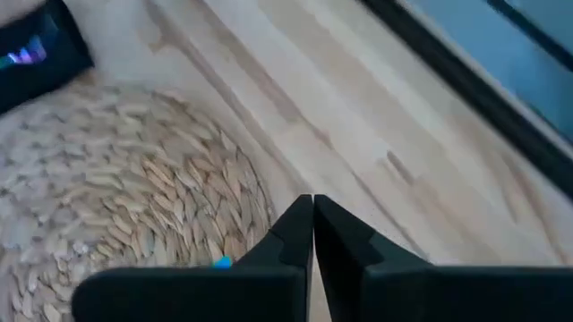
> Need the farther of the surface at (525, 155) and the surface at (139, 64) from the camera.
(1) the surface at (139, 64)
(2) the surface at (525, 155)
(1)
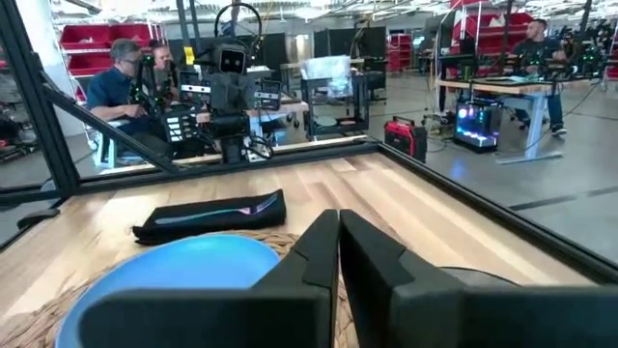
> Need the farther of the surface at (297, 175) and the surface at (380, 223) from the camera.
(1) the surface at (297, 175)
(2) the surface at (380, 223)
(1)
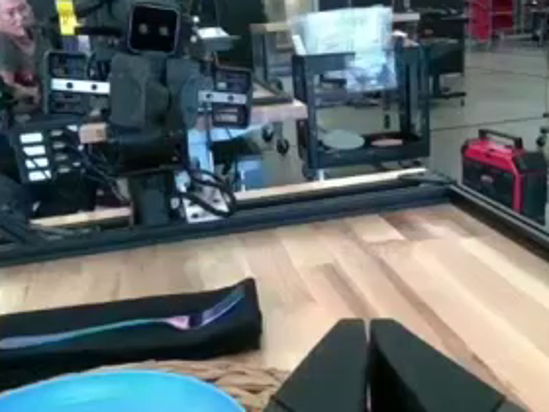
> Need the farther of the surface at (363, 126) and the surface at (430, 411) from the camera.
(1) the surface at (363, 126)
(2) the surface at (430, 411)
(1)
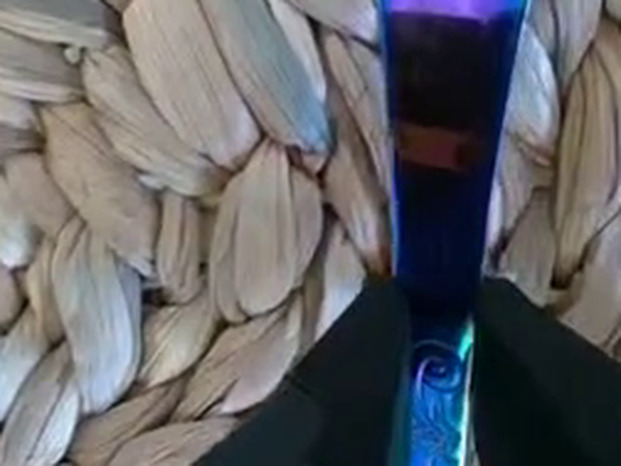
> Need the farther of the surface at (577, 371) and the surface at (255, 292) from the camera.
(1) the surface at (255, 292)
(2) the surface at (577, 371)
(1)
